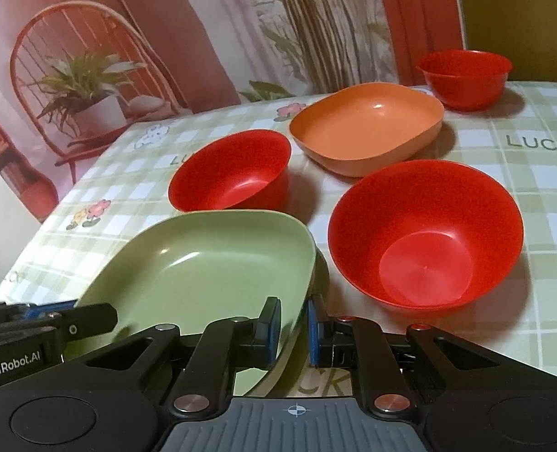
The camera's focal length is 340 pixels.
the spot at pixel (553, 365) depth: 0.14 metres.
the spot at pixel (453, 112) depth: 0.34 metres.
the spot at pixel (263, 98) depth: 0.59 metres.
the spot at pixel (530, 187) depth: 0.23 metres.
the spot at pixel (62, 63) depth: 0.55 metres.
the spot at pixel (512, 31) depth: 0.36 metres.
